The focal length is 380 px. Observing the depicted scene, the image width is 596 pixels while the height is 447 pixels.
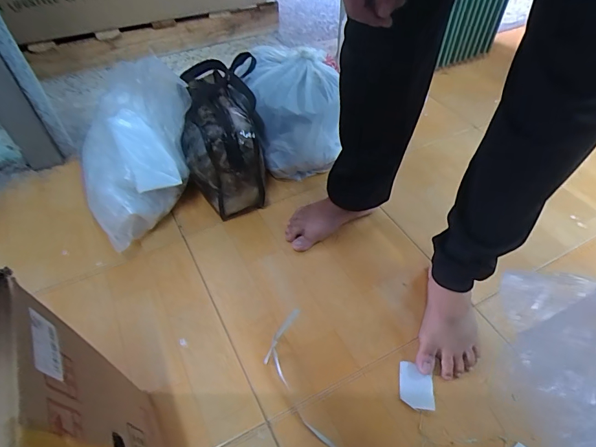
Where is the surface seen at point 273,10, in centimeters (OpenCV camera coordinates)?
(-9.0, -78.1, 143.2)

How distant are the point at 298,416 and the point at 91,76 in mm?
1266

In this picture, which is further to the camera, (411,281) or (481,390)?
(411,281)

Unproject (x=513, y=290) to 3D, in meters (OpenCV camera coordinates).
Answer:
(0.208, 0.065, 0.360)

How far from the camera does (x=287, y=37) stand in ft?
4.806

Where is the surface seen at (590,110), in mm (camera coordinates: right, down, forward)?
(320, -123, 419)

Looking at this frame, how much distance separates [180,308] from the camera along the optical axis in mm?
658

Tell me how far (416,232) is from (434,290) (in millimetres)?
176

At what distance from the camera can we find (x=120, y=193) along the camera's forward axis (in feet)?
2.332

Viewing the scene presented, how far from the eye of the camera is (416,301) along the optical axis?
660 mm

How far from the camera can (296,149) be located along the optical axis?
2.668ft

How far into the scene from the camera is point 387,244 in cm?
74.8

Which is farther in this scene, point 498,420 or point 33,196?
point 33,196

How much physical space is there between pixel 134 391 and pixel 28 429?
243mm

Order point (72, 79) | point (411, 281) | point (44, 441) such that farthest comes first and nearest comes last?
point (72, 79) > point (411, 281) > point (44, 441)

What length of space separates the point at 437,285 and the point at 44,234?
76.5 cm

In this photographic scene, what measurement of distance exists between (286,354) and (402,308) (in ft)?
0.725

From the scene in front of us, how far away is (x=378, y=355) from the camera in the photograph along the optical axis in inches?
23.34

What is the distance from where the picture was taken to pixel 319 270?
27.50 inches

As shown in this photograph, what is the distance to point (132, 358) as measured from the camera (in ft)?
1.921

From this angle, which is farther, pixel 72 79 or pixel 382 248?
pixel 72 79

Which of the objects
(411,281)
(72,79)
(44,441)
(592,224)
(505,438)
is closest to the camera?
(44,441)

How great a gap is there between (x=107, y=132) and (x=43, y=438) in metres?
0.616
